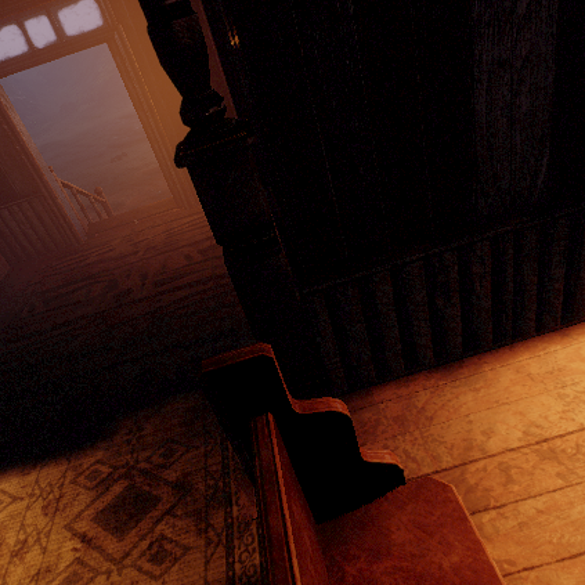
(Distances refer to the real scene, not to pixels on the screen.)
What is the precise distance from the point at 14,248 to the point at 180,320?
3.66 metres

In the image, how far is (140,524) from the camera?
236 cm

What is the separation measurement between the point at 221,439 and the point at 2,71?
4.91 metres

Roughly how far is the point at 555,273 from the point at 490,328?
46 centimetres

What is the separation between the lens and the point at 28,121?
2957 cm

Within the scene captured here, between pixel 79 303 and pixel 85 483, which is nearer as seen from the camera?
pixel 85 483

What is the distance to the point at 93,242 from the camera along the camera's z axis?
5.97 meters

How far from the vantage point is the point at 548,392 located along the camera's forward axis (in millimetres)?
2469

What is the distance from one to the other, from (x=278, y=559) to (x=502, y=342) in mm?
2214

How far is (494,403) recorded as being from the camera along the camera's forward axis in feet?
8.18

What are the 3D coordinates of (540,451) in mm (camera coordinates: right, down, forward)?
(1185, 763, 2223)

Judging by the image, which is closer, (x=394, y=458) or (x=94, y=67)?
(x=394, y=458)

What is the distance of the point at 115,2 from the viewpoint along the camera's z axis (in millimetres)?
4711

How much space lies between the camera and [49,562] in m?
2.31

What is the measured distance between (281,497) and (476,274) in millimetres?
1786

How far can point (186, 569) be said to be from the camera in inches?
83.5

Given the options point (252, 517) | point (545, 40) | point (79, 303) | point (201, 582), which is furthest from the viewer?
point (79, 303)

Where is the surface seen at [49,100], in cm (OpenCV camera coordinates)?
(-1883, -1484, 3275)

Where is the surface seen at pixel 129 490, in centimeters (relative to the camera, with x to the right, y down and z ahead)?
(-96, 115, 256)

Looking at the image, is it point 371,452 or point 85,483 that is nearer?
point 371,452

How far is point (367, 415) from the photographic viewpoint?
2.62 meters

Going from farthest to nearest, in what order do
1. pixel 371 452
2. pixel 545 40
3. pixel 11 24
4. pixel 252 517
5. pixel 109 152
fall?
1. pixel 11 24
2. pixel 109 152
3. pixel 252 517
4. pixel 545 40
5. pixel 371 452

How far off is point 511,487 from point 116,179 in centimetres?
1239
